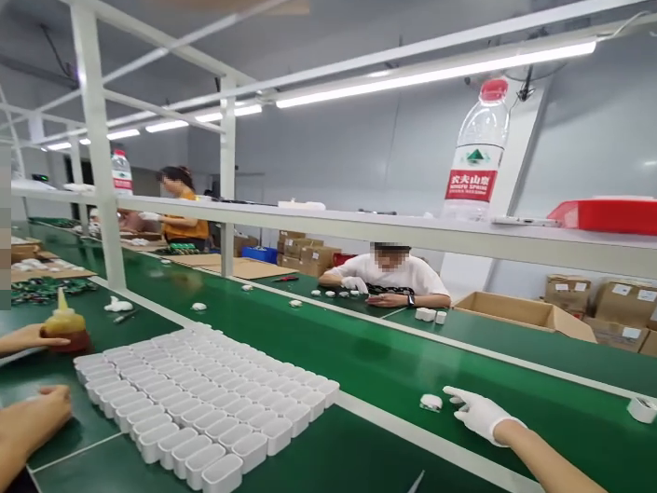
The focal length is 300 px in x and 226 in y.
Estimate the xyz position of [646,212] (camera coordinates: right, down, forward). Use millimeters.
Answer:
(315, -46, 270)

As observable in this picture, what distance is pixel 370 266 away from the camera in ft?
4.689

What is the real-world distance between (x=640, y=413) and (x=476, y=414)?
402mm

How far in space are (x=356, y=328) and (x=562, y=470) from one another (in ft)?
2.193

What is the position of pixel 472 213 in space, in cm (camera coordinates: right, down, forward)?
(20.6, -6.1, 41.5)

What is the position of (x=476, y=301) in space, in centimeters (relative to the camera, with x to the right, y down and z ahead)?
(87.0, 42.6, 161.4)

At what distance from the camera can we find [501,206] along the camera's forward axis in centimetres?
318.4

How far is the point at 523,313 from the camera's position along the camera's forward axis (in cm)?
141.7

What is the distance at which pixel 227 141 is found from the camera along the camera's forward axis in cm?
140.9

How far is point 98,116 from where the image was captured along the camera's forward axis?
109.4 centimetres

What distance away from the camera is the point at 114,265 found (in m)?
1.262

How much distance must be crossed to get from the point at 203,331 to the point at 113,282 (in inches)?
30.98

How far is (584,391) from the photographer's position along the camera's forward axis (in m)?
0.533

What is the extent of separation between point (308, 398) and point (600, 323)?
10.923ft

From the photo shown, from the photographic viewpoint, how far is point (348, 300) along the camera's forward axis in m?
1.264

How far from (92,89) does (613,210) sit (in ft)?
4.533

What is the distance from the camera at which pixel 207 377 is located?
542 mm
